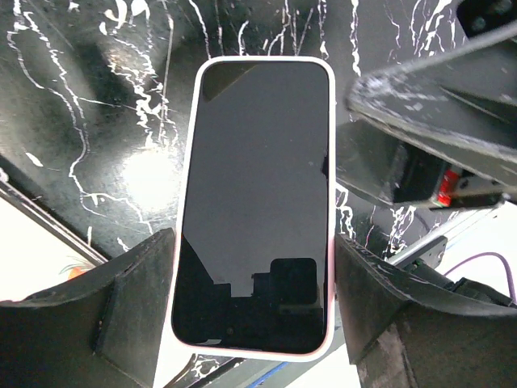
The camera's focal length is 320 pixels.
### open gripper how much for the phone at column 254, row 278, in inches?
2.9 inches

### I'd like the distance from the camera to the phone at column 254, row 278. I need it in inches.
5.6 inches

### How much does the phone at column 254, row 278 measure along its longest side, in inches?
5.8 inches

